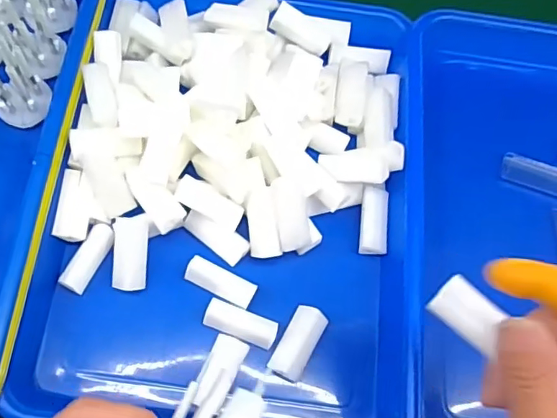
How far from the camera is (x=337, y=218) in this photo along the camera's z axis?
36.9 centimetres

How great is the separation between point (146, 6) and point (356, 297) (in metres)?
0.27

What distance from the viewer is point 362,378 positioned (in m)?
0.33

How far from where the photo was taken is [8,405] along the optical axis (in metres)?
0.27

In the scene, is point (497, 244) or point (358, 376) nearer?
point (358, 376)

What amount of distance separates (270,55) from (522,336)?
0.855 feet

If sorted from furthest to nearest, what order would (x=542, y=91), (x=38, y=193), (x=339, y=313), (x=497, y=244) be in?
(x=542, y=91)
(x=497, y=244)
(x=339, y=313)
(x=38, y=193)

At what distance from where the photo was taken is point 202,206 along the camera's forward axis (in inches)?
13.48

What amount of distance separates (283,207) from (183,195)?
65 mm

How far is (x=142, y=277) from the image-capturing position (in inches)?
12.93

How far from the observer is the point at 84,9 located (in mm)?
379

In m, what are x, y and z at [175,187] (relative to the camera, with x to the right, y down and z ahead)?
(-0.067, -0.013, 0.335)

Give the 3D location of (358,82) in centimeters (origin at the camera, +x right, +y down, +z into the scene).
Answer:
(5.5, -8.9, 39.2)

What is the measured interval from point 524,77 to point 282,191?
0.25 meters

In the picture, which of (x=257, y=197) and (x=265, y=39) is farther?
(x=265, y=39)

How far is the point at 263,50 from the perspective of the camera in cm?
38.9

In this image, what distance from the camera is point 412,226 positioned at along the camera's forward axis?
35.1 cm

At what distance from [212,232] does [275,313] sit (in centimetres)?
6.8

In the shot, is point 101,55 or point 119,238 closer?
point 119,238

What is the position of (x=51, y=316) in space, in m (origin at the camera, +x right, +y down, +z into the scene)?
(-0.144, 0.067, 0.315)

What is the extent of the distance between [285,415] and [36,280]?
0.576ft

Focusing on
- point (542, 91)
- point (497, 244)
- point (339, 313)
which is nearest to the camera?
point (339, 313)

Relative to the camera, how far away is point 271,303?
33.9 centimetres
